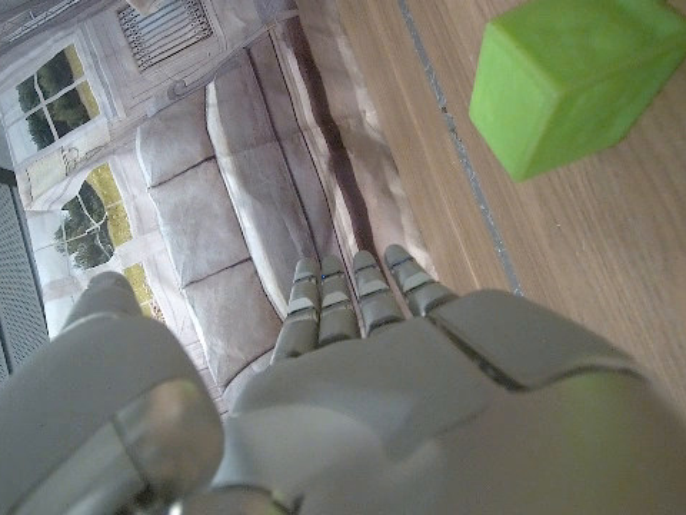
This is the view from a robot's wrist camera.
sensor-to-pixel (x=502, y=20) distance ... 0.164 meters
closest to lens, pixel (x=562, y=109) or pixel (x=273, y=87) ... Pixel (x=562, y=109)
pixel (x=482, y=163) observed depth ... 0.333 meters
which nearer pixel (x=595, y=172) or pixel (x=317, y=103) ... Pixel (x=595, y=172)
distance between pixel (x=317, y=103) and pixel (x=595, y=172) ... 0.509 meters
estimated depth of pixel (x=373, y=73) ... 0.565 meters
